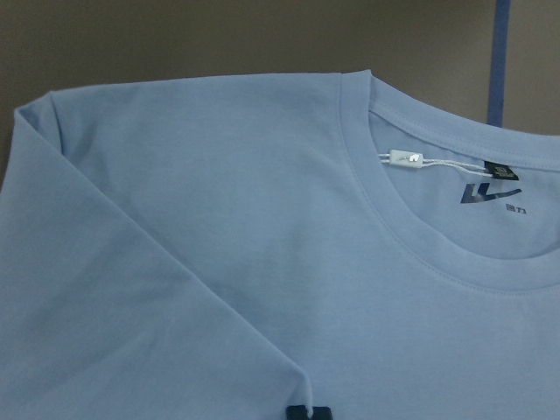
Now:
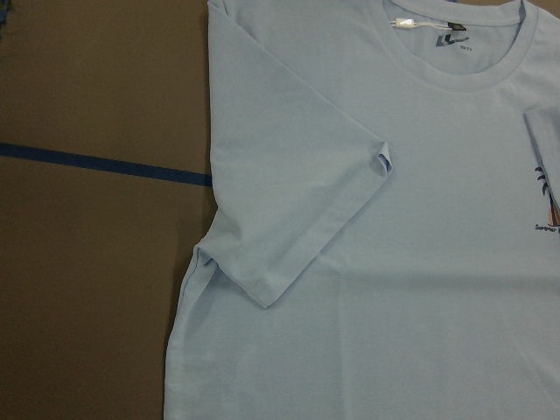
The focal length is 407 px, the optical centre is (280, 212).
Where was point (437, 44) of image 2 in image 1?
[464, 198]
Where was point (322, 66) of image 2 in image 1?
[238, 231]
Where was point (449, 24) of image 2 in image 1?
[487, 164]
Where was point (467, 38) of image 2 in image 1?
[519, 190]
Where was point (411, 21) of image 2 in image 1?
[419, 156]
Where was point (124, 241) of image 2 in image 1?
out of view
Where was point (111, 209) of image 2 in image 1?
out of view
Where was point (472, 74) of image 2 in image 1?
[526, 260]
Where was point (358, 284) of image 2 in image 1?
out of view
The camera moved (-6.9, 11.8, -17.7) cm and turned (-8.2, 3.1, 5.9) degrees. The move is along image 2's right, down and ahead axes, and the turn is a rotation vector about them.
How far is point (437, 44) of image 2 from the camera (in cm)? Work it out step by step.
Match in image 1: (464, 198)
Lens distortion: small
With the camera's turn undone = (464, 198) rotated by (8.2, -3.1, -5.9) degrees = (436, 122)
Shift in y = 122 - 44 = 78 px
Pixels from centre = 122 - 212 = -90 px
Depth = (focal length × move down - pixels from centre × move ahead) / shift = (407 × 11.8 - (-90) × (-17.7)) / 78 = (4802.6 - 1593) / 78 = 3209.6 / 78 = 41.1 cm
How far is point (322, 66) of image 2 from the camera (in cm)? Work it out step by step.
Match in image 1: (238, 231)
Lens distortion: small
With the camera's turn undone = (238, 231) rotated by (8.2, -3.1, -5.9) degrees = (215, 178)
Shift in y = 178 - 66 = 112 px
Pixels from centre = 178 - 212 = -34 px
Depth = (focal length × move down - pixels from centre × move ahead) / shift = (407 × 11.8 - (-34) × (-17.7)) / 112 = (4802.6 - 601.8) / 112 = 4200.8 / 112 = 37.5 cm
